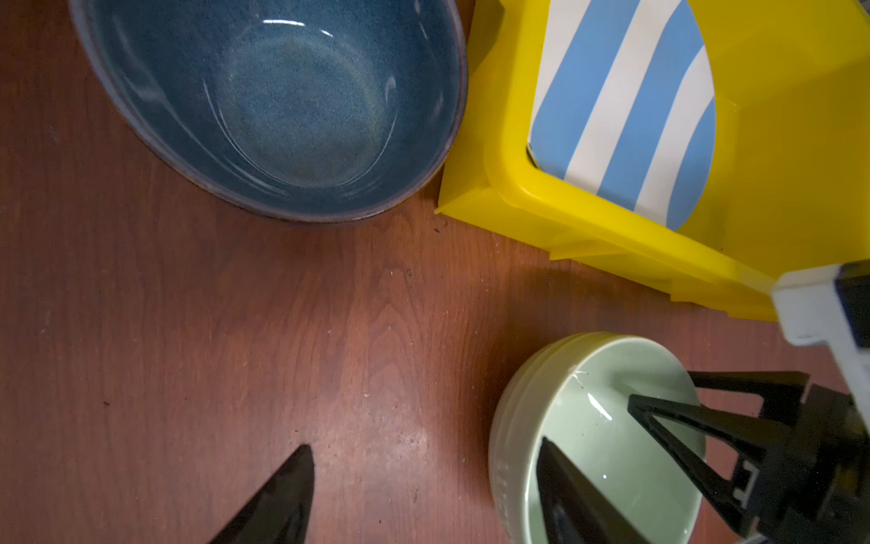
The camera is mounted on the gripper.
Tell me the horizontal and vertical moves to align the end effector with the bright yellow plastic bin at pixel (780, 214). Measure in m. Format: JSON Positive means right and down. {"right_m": 0.355, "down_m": -0.010}
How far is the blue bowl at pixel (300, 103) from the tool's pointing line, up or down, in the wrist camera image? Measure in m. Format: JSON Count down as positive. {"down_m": -0.095}
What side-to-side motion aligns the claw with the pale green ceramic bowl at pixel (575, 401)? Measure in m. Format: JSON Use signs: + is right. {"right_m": 0.118}
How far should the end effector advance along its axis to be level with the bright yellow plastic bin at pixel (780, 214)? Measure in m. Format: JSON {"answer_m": 0.235}
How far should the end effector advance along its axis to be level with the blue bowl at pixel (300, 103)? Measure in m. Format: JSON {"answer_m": 0.136}
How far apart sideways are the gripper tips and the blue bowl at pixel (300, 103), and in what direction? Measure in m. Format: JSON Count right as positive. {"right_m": -0.069}
